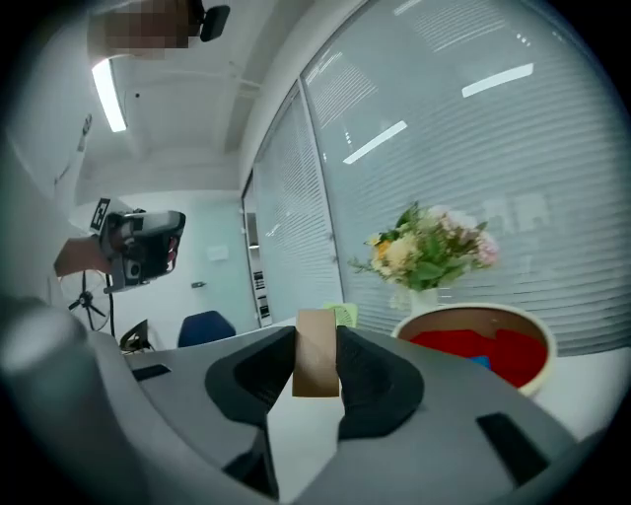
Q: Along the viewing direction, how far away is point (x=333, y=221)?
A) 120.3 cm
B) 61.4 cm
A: B
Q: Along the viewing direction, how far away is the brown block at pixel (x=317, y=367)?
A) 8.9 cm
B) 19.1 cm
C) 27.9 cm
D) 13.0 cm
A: A
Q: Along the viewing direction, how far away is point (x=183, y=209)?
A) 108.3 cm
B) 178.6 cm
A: B
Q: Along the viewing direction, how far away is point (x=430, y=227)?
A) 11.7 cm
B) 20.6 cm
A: B
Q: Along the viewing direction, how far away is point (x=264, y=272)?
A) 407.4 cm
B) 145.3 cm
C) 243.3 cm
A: B
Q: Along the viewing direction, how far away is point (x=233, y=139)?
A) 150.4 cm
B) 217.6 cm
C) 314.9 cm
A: B
